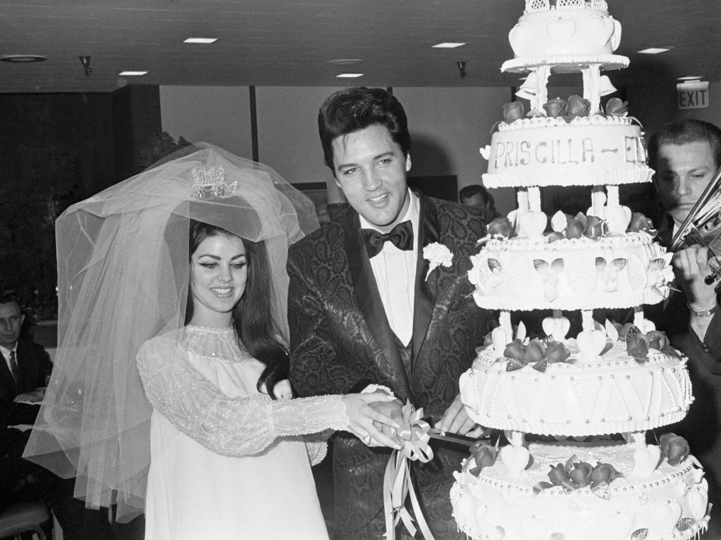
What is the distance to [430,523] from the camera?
8.22 ft

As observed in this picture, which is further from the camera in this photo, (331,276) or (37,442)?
(37,442)

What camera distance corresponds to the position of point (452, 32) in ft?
25.9

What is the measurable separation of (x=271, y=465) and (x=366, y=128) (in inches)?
40.3

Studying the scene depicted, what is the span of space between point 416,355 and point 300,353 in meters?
0.35

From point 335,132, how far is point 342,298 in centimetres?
47

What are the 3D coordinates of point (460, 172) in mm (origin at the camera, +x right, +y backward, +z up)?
(1434, -12681, 1389)

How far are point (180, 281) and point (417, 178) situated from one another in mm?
9973

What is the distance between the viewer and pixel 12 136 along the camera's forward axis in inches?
427

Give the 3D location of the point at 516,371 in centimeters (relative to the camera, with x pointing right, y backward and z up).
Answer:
(33, -189, -22)

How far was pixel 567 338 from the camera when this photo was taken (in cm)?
229

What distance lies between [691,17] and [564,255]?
21.8 ft

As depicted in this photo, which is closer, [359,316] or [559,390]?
[559,390]

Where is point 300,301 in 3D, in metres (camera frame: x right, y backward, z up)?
(-0.17, -2.59, -0.09)

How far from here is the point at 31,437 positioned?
10.4 ft

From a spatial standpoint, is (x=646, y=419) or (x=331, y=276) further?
(x=331, y=276)

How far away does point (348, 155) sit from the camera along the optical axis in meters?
2.47

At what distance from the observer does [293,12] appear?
22.0 feet

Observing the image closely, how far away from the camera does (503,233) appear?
6.54ft

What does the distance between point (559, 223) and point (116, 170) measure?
32.7 ft

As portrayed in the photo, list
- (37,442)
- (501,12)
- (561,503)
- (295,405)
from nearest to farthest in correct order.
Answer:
(561,503), (295,405), (37,442), (501,12)

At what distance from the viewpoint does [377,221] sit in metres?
2.50

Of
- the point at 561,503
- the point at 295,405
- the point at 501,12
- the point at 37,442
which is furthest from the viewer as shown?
the point at 501,12
